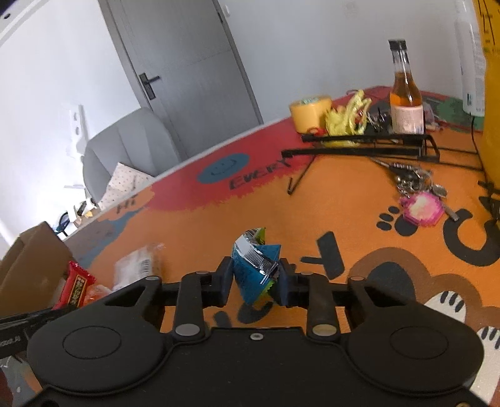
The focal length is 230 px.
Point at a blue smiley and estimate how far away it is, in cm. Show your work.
Position in the image: (231, 164)
Opposite edges: (198, 181), (248, 156)
Span in the image = √((248 − 198)² + (181 − 156)²) = 56 px
Physical span ≈ 9.5 cm
Distance = focal length × physical span ÷ span in the image = 230 × 9.5 ÷ 56 = 39.0 cm
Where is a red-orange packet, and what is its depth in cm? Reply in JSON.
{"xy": [78, 280], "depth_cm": 17.3}
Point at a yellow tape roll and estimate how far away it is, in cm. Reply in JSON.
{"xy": [308, 112], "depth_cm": 36.6}
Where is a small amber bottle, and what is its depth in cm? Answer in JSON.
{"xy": [407, 109], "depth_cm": 24.8}
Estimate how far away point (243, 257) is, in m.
0.134
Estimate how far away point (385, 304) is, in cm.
7.2
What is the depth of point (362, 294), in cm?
7.5
